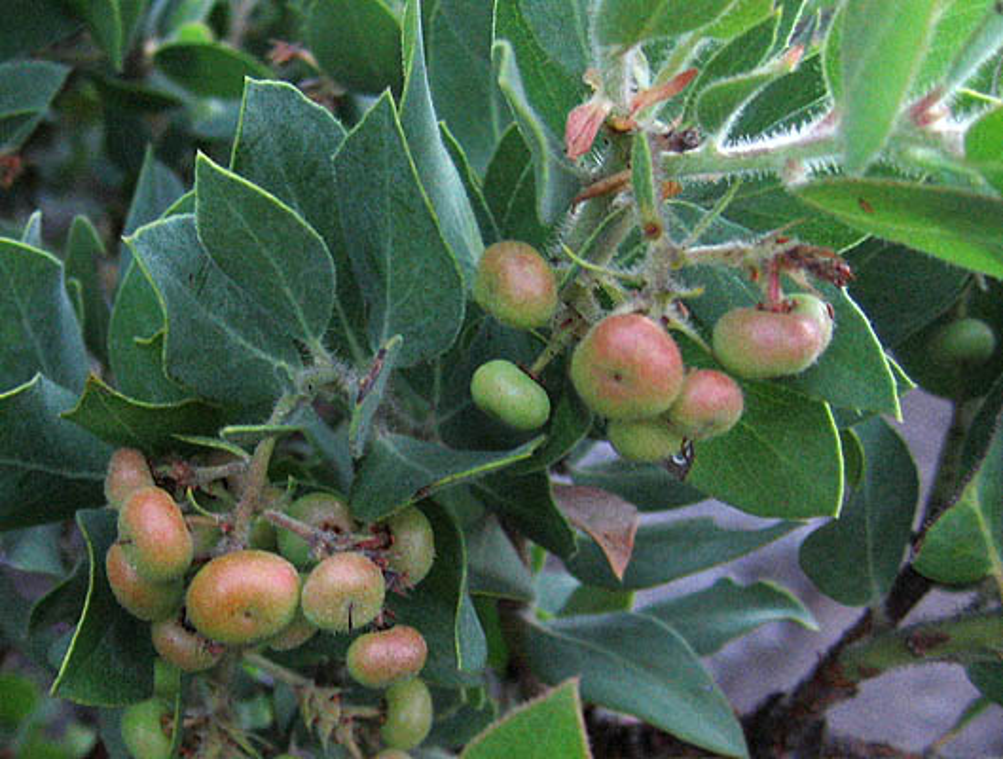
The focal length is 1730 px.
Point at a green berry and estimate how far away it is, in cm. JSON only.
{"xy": [626, 369], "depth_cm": 13.8}
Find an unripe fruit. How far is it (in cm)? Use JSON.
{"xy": [768, 342], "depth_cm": 14.1}
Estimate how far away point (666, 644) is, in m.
0.207
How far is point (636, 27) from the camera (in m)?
0.144
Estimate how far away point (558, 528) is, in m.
0.177
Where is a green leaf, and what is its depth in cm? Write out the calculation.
Position in the image: (302, 181)
Edges: (262, 82), (366, 353)
Span in pixels = sqrt((366 - 262)**2 + (353 - 82)**2) = 290 px
True span ~ 2.7 cm
Depth = focal length * true span / span in pixels = 1730 * 2.7 / 290 = 16.1 cm
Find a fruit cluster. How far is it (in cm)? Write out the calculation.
Position in the image: (641, 359)
Edges: (486, 363), (812, 363)
Span in pixels = 812 - 486 = 326 px
True span ~ 2.7 cm
Depth = focal length * true span / span in pixels = 1730 * 2.7 / 326 = 14.3 cm
